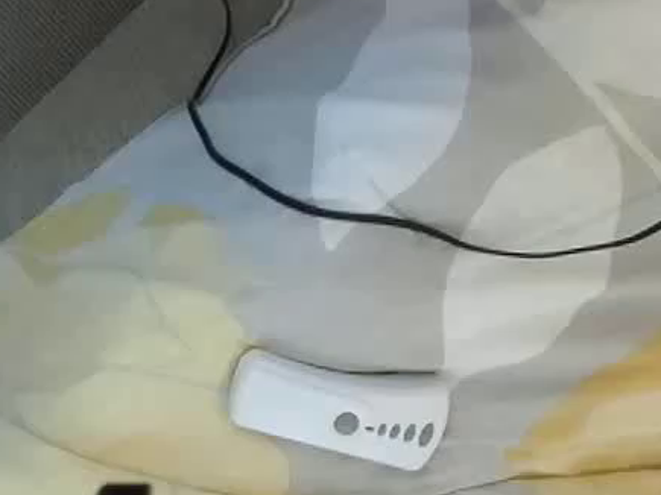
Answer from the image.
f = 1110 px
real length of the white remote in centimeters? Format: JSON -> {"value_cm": 13.4}
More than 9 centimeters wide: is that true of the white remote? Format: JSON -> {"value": false}
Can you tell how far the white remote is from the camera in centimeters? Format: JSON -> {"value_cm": 66.3}
